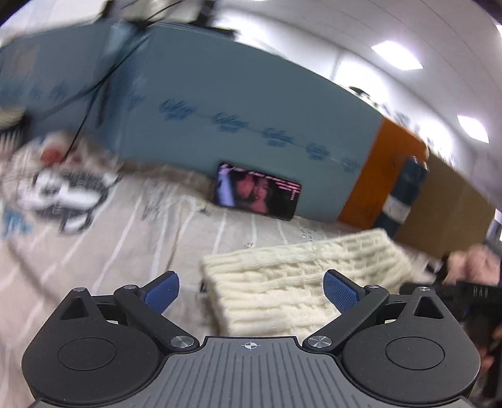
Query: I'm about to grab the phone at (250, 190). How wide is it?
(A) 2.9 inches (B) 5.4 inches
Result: (A) 2.9 inches
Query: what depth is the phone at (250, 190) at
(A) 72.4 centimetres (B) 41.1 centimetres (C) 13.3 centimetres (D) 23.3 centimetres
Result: (B) 41.1 centimetres
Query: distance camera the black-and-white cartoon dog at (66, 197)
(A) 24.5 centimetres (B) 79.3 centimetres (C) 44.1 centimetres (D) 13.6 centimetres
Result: (A) 24.5 centimetres
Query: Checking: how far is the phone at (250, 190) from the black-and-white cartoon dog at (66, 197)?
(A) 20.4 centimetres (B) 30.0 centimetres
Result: (B) 30.0 centimetres
